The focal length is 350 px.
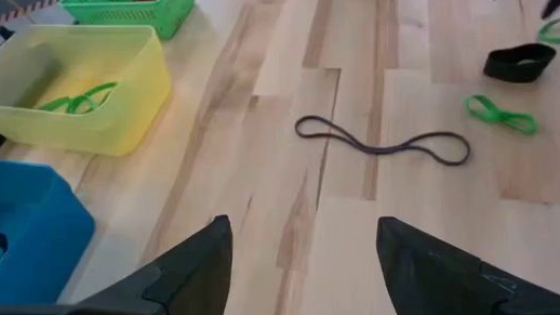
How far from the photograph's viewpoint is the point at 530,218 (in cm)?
24.5

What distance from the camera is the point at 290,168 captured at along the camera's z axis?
0.303m

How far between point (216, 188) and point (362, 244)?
129 millimetres

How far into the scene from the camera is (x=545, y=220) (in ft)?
0.796

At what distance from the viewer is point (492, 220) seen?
24.8cm

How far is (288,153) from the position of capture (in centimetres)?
31.3

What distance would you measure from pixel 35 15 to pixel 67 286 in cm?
295.8

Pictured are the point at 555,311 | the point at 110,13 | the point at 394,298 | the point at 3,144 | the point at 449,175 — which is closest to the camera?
the point at 555,311

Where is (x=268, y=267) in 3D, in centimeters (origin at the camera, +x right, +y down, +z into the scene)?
(-0.8, 8.0, 25.2)

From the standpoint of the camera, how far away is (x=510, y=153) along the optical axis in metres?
0.279

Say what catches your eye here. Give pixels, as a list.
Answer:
- long dark band [377, 151]

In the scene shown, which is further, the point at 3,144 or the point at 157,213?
the point at 3,144

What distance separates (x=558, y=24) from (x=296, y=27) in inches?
10.59

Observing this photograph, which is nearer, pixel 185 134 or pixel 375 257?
pixel 375 257

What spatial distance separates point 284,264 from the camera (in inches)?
9.91

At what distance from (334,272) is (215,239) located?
176mm

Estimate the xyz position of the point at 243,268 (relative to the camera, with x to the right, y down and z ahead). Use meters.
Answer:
(-0.027, 0.082, 0.255)

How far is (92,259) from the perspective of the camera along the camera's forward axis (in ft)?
0.912
